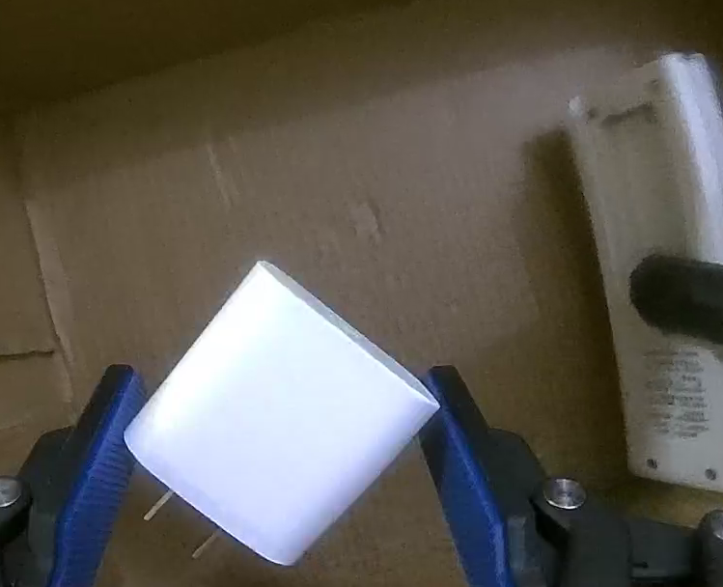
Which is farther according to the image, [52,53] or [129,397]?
[52,53]

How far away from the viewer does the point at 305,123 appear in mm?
180

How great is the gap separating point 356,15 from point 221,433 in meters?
0.146

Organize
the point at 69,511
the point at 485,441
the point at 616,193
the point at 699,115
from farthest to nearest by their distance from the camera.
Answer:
the point at 616,193, the point at 699,115, the point at 485,441, the point at 69,511

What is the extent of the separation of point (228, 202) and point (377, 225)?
46mm

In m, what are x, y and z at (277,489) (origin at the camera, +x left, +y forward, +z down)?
(0.013, 0.092, 0.032)

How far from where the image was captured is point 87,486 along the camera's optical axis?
8.0cm

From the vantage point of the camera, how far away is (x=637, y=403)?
167 mm

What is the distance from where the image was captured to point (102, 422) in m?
0.092

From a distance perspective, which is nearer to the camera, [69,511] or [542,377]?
[69,511]

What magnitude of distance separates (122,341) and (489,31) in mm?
159

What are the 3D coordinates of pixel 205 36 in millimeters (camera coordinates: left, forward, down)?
(46, 163, -78)

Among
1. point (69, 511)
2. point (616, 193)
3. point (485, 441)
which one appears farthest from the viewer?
point (616, 193)

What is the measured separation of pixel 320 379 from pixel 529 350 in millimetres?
102

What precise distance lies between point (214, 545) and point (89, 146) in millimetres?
133

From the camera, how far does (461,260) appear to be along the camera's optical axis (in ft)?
0.592

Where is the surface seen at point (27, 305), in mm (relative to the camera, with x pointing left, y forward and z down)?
(98, 156, 6)

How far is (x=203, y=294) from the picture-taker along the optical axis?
0.175m

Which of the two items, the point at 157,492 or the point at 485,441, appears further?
the point at 157,492

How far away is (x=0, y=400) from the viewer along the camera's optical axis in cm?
12.8

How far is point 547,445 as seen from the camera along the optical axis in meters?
0.176

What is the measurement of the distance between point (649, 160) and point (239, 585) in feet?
0.562

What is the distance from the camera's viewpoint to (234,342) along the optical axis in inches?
3.74
